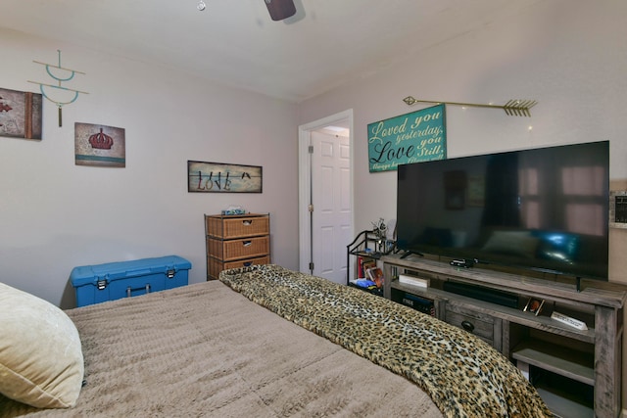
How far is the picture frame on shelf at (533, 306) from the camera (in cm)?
171.6
